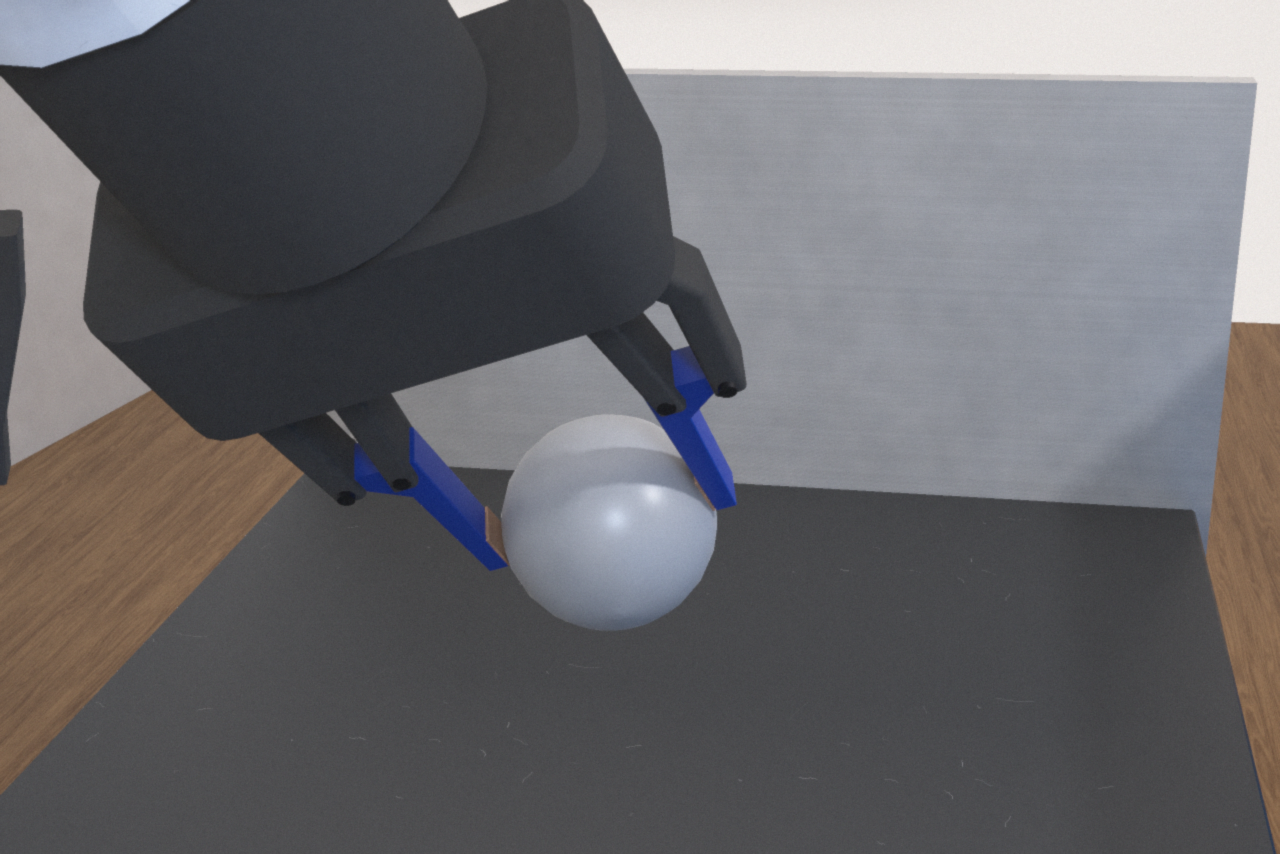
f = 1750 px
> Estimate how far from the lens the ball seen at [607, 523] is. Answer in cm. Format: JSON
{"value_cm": 43.3}
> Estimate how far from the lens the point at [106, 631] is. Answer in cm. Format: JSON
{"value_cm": 286.1}
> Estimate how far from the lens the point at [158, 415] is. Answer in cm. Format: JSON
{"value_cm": 377.9}
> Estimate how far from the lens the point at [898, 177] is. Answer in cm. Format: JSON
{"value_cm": 114.2}
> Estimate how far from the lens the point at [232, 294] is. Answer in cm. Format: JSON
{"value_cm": 33.2}
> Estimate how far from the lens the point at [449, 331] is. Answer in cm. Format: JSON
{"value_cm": 34.4}
